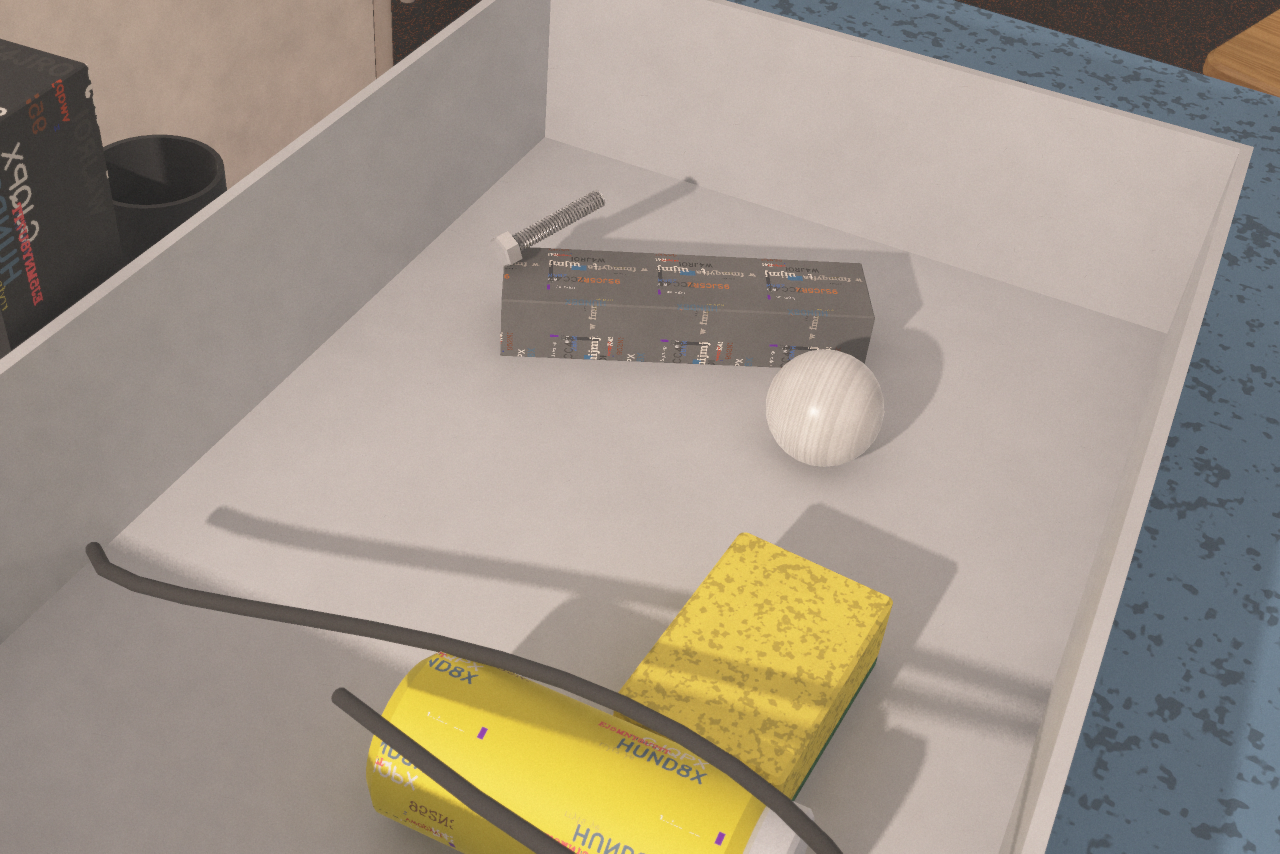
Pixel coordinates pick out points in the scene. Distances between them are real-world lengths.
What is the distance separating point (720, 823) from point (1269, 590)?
1.088 feet

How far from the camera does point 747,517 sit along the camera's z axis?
685mm

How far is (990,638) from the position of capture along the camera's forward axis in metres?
0.641

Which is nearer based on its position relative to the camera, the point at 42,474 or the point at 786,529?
the point at 42,474

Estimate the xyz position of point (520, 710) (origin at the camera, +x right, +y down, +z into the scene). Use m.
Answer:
(-0.041, 0.098, 0.512)

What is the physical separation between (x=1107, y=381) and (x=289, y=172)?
43.0 centimetres

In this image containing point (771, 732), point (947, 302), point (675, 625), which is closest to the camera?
point (771, 732)

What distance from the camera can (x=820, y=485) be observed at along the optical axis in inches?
27.76

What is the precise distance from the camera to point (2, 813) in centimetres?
53.9

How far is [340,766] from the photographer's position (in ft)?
1.854

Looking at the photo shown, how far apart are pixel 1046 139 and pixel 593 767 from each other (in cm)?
45.4

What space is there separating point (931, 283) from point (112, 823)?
0.517m

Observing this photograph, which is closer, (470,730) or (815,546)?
(470,730)

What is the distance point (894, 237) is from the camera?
859 millimetres

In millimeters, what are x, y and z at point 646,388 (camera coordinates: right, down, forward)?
(3, -19, 749)

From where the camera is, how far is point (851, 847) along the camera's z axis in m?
0.556

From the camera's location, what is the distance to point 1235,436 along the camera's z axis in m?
0.762
